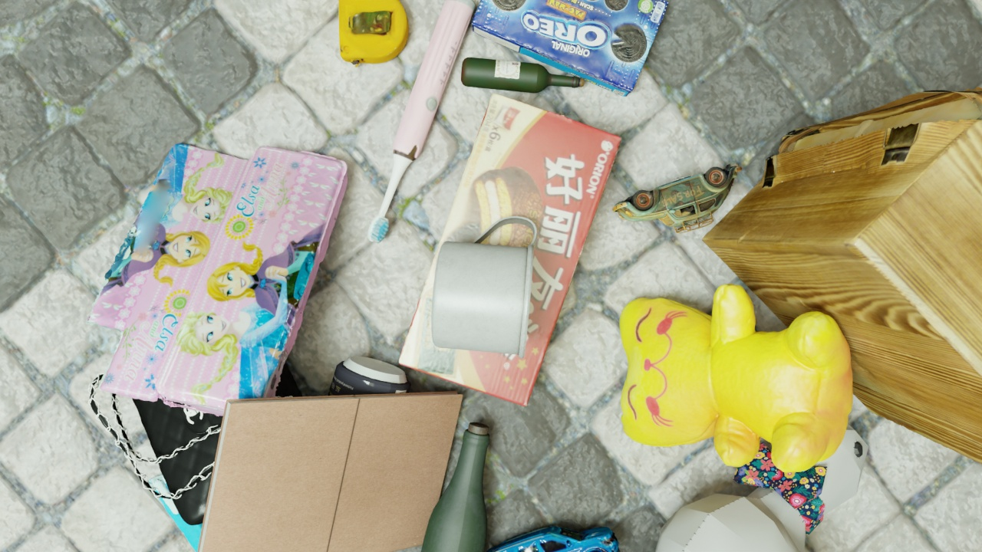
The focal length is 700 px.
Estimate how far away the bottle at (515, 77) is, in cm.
60.6
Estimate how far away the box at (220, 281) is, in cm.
55.5
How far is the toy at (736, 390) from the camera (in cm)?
55.1
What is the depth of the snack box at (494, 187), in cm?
59.4
